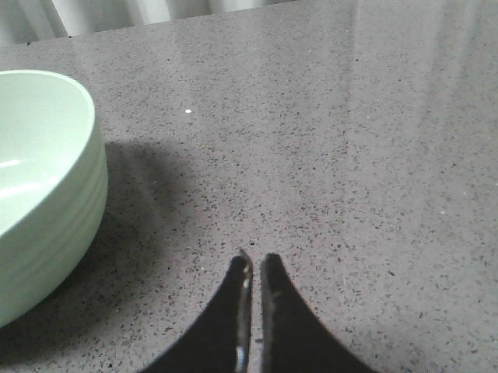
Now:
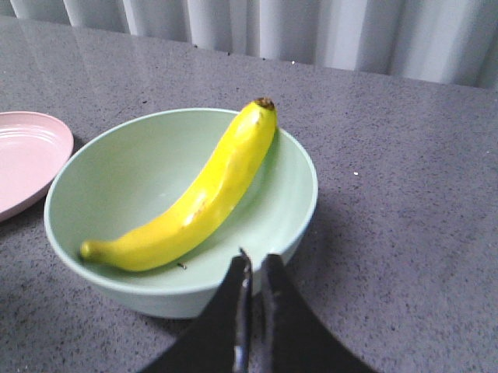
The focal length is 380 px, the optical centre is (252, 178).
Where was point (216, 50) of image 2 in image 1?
[15, 44]
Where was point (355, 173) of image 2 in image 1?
[188, 111]
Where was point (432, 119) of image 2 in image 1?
[253, 39]
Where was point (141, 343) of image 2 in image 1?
out of view
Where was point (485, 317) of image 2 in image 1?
[336, 192]
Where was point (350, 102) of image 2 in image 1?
[171, 49]
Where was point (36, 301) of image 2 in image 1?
out of view
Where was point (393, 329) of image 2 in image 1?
[250, 240]
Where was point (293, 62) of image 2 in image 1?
[104, 31]
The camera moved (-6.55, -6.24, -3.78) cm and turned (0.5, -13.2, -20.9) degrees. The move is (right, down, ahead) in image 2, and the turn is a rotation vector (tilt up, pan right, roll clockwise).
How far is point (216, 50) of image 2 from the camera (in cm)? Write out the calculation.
Match in image 1: (15, 44)
Lens distortion: small
With the camera's turn undone = (15, 44) rotated by (-0.5, 13.2, 20.9) degrees = (176, 6)
Disparity in y = 6 - 50 = -44 px
Pixels from centre = 6 - 178 = -172 px
Depth = (focal length · move down - pixels from centre · move ahead) / disparity = (380 · (-6.24) - (-172) · (-3.78)) / (-44) = (-2371.2 - 650.16) / (-44) = -3021.36 / (-44) = 68.7 cm
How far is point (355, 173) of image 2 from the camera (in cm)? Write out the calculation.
Match in image 1: (188, 111)
Lens distortion: small
With the camera's turn undone = (188, 111) rotated by (-0.5, 13.2, 20.9) degrees = (302, 112)
Disparity in y = 112 - 173 = -61 px
Pixels from centre = 112 - 178 = -66 px
Depth = (focal length · move down - pixels from centre · move ahead) / disparity = (380 · (-6.24) - (-66) · (-3.78)) / (-61) = (-2371.2 - 249.48) / (-61) = -2620.68 / (-61) = 43.0 cm
